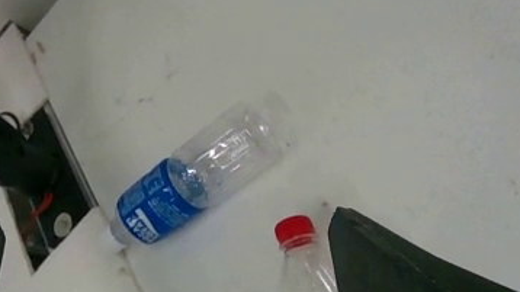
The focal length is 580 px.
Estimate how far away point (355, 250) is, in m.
0.127
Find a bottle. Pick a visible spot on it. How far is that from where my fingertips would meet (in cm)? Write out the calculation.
Where the fingertips would meet: pixel (164, 225), depth ~ 14.9 cm
Bottle: pixel (237, 147), depth ~ 57.4 cm
Ahead = object depth - fingertip depth = 57.4 - 14.9 = 42.5 cm
Right of the fingertips ~ 5.8 cm
Down from the fingertips ~ -2.3 cm
Distance = sqrt(ahead**2 + right**2 + down**2) = sqrt(42.5**2 + 5.8**2 + (-2.3)**2) = 43.0 cm
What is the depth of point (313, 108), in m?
0.536
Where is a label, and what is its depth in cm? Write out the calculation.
Location: (154, 208)
Opposite edges: (141, 178), (178, 227)
Span in pixels = sqrt((178 - 141)**2 + (227 - 178)**2) = 61 px
Real span ~ 5.8 cm
Depth = focal length * real span / span in pixels = 580 * 5.8 / 61 = 55.1 cm
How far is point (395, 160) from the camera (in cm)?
47.4
